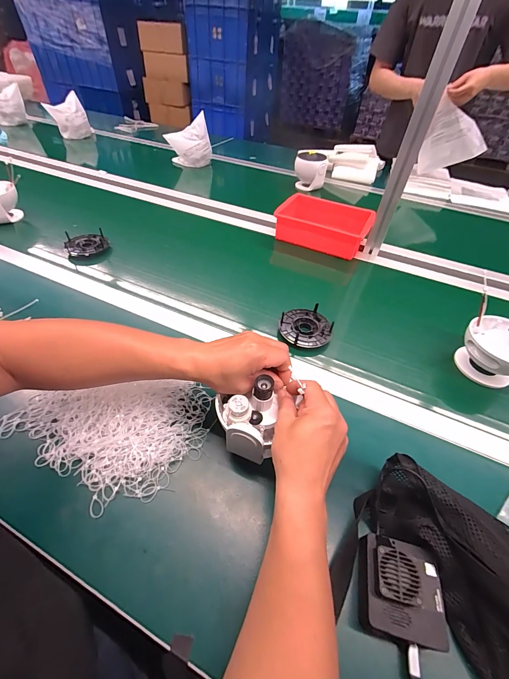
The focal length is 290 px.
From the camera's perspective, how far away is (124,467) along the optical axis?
0.36 m

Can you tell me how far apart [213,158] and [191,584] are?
144.2 cm

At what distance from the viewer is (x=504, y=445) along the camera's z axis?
1.366 feet

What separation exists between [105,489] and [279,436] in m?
0.23

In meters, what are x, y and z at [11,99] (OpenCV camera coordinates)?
(-1.164, -1.150, 1.370)

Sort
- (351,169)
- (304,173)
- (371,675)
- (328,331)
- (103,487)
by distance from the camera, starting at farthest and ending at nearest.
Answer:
(351,169) > (304,173) > (328,331) > (103,487) > (371,675)

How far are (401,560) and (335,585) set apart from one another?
2.93 inches

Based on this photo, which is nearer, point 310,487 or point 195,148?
point 310,487

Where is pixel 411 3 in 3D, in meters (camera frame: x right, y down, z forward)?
(0.548, -1.172, 1.003)

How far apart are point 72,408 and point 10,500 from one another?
0.397 feet

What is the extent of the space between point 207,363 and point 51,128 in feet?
6.17

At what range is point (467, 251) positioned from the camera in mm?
1156

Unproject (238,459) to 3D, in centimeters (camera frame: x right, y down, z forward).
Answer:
(-2.2, 16.4, 39.2)

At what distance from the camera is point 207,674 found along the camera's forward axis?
0.843ft

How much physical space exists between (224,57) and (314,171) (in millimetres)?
1899

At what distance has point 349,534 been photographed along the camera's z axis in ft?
1.11

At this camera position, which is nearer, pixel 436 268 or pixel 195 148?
pixel 436 268

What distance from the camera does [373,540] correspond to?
306 millimetres

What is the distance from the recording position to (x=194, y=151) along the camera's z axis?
1120 mm

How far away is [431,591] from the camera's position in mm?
280

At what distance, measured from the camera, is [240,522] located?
345 millimetres

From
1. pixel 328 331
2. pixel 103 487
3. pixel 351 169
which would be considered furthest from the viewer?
pixel 351 169

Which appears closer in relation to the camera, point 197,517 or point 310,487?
point 310,487
